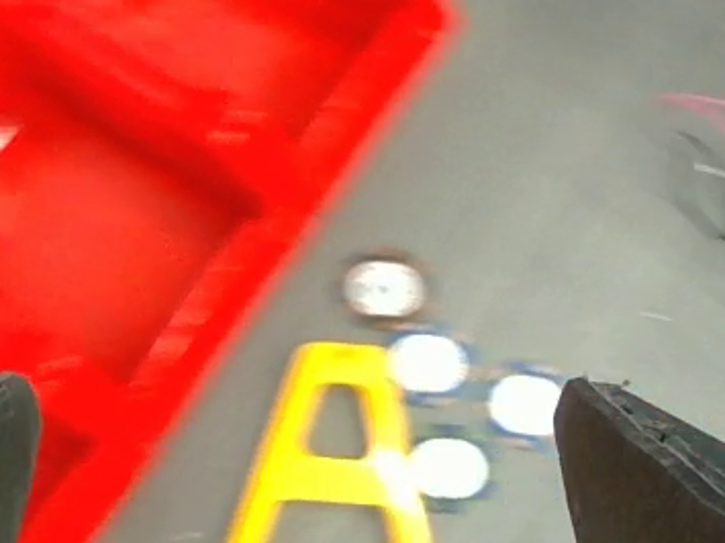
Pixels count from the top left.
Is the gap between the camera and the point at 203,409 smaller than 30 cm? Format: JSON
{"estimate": false}
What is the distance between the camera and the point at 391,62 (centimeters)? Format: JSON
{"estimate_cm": 40.3}
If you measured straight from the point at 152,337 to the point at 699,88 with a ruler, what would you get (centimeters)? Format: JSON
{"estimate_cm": 30.0}
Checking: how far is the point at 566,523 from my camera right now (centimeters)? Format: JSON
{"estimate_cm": 40.0}
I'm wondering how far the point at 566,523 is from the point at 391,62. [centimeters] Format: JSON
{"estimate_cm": 22.3}
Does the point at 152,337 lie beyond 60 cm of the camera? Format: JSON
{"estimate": false}
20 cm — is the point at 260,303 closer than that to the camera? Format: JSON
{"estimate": false}
